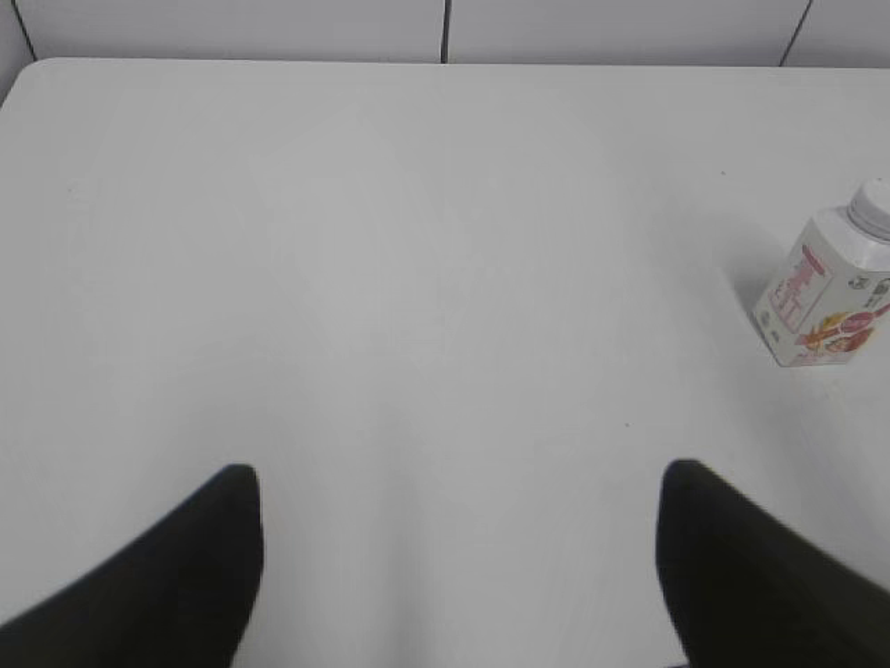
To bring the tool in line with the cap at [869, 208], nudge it right.
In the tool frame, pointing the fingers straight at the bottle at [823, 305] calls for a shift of 22.8 cm right and 7.3 cm down.
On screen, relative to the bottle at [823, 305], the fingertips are lower.
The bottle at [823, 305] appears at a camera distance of 42.4 cm.
